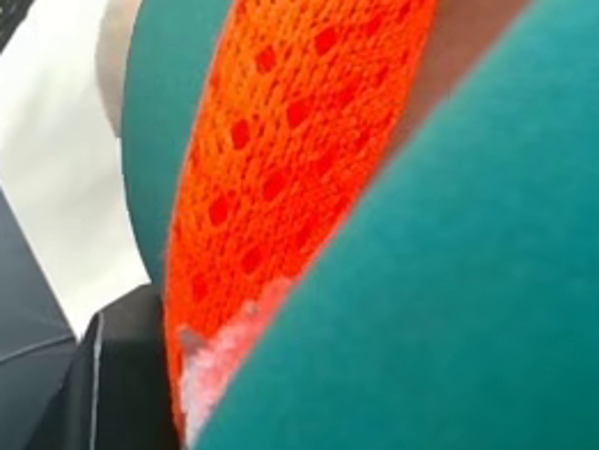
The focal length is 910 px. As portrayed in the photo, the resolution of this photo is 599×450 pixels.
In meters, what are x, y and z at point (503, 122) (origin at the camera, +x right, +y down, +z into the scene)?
(0.010, -0.005, 0.049)

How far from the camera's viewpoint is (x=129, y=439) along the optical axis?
0.210 ft

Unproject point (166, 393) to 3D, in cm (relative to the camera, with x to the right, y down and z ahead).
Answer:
(-1.0, 1.3, 6.7)

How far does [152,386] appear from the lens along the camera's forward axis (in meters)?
0.068

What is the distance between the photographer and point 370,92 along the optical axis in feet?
0.209

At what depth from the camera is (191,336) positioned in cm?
6.7

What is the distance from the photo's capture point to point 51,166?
1.460 ft

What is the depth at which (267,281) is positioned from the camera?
0.065 m

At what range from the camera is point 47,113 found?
18.87 inches

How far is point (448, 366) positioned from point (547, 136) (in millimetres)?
13

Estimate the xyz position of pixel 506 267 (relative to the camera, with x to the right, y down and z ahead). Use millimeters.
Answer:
(10, 2, 49)

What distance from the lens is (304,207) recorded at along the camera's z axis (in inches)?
2.54

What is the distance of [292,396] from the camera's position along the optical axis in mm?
55

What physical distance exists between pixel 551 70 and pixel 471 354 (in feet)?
0.050
